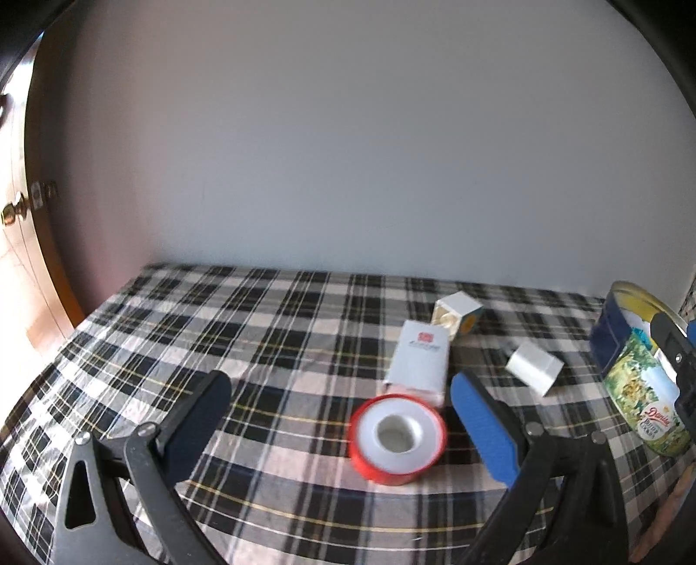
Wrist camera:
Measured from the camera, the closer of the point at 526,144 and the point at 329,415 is the point at 329,415.
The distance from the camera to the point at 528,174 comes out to 0.242 metres.
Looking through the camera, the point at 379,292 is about 0.305 metres away.
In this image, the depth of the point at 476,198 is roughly 0.274 metres.
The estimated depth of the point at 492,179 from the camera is 0.257 metres.
